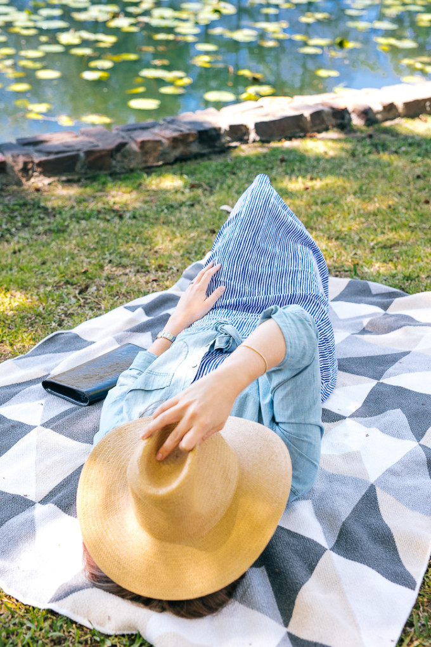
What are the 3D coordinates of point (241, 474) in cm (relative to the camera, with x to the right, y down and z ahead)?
(7, 39, 144)

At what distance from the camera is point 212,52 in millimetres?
7668

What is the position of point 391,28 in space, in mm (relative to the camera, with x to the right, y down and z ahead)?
(2798, -4683, 8891)

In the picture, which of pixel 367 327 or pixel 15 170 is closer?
pixel 367 327

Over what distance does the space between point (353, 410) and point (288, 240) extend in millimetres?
790

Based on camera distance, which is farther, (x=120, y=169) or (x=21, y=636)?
(x=120, y=169)

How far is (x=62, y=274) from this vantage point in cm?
339

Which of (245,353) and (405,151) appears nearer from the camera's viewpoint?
(245,353)

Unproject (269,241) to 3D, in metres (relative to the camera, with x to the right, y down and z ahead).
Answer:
(0.23, -0.36, 2.45)

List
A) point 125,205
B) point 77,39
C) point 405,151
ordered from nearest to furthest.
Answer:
point 125,205, point 405,151, point 77,39

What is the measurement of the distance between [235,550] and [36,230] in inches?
119

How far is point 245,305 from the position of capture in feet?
7.70

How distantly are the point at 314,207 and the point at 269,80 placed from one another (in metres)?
3.50

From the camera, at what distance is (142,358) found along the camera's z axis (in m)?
2.09

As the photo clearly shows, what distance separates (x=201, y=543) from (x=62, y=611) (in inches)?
21.7

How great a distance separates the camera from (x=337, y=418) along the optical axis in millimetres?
2266

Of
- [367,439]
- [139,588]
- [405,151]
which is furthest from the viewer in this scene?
[405,151]

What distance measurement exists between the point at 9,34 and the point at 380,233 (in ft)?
22.3

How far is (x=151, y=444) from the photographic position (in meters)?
1.28

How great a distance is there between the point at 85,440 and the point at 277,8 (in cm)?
982

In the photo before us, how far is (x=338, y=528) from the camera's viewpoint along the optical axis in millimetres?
1802

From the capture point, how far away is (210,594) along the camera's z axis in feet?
4.69

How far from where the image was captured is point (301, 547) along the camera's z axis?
173 cm
